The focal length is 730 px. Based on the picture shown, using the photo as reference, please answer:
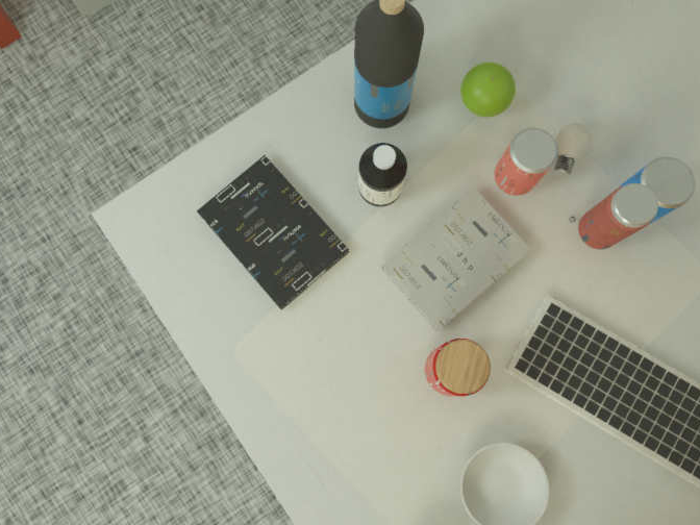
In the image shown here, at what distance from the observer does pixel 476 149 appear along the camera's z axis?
3.732ft

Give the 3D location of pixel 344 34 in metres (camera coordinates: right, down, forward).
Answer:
(-0.015, -0.593, 1.900)

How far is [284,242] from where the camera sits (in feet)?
3.59

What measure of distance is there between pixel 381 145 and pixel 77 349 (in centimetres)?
108.0

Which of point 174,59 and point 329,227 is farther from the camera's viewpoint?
point 174,59

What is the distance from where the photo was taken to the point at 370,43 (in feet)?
2.97

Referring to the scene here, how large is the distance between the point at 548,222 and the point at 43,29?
57.84 inches

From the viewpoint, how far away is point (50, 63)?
1888 millimetres

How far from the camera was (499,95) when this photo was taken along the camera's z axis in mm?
1080

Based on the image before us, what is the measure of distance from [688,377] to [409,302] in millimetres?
412

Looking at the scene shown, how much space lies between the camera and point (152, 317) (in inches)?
69.60

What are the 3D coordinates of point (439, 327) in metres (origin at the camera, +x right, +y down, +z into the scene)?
(0.130, 0.095, 1.065)

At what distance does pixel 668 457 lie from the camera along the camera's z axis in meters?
1.04

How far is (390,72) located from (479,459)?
55.1 centimetres

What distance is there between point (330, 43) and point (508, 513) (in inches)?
50.91

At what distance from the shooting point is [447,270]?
1080mm

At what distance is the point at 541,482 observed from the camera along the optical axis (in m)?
1.02

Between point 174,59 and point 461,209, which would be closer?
point 461,209

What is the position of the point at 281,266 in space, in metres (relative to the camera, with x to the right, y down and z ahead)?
(-0.102, 0.005, 1.086)

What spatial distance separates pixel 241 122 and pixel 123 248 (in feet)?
0.88
